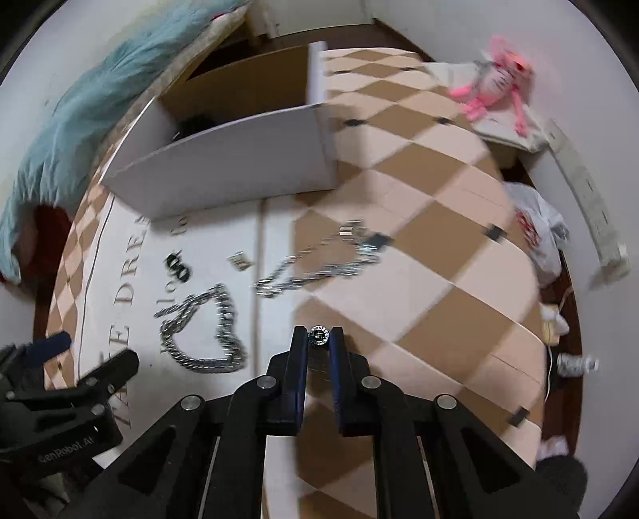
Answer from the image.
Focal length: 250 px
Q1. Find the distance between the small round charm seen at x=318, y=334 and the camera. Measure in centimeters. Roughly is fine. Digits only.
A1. 13

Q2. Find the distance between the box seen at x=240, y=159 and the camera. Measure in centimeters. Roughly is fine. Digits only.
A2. 13

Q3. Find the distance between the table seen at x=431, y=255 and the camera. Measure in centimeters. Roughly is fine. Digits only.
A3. 14

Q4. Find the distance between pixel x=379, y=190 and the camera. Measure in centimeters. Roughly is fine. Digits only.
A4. 16

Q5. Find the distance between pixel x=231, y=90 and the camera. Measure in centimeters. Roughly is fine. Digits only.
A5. 18

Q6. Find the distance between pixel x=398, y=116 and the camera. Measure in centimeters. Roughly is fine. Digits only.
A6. 18

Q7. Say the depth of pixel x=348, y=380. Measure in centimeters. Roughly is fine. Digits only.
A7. 8

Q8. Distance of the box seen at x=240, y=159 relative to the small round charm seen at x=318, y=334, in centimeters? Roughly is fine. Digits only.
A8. 11

